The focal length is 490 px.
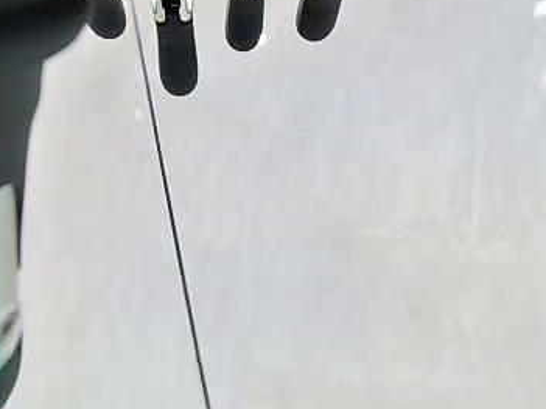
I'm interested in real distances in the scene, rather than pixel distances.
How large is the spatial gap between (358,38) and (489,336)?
0.967 feet

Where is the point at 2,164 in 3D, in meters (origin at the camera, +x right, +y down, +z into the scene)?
(-0.037, -0.005, 0.063)

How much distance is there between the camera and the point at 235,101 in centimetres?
54.9

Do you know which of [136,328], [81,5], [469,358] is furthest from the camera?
[136,328]

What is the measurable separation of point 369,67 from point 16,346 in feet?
1.504

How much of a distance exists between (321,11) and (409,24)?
0.326 meters

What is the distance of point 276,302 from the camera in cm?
51.0

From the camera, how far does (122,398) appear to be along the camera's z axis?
0.552m

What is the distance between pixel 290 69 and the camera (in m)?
0.527

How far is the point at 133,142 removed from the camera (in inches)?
22.72

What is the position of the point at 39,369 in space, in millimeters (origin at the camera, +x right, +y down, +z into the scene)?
(-288, 203, 593)

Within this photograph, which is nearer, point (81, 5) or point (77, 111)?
point (81, 5)

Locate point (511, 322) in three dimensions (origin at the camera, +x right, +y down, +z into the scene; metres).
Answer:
(0.185, 0.091, 0.425)

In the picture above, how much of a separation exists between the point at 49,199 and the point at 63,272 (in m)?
0.102

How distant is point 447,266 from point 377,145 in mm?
124

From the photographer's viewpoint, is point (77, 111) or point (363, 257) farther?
point (77, 111)

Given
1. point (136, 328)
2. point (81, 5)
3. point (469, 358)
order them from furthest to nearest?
point (136, 328), point (469, 358), point (81, 5)

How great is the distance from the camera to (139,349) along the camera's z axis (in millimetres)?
552

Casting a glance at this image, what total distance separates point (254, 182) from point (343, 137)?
4.11 inches

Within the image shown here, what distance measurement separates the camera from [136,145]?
576 millimetres

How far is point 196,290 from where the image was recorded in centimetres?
54.5

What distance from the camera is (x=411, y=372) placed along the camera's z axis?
453 mm
